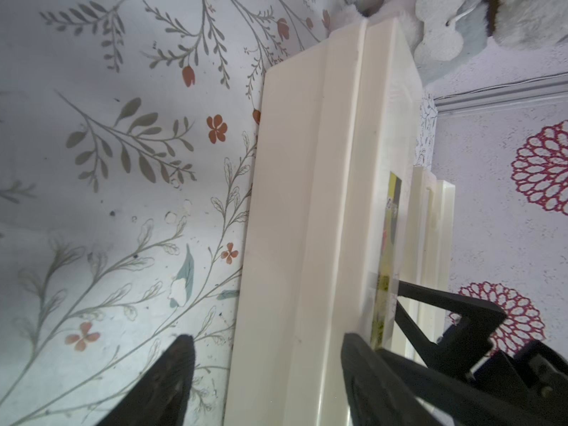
(1) i need the depth for the spot at (33,370)
Solution: 9.6 centimetres
(2) So is the spot at (259,33) further from the camera than 30 centimetres, would you say? Write 1 for yes and 0 for no.
Solution: 0
(3) I'd like to know the distance between the spot at (37,233) and the spot at (225,188).
Solution: 9.4 centimetres
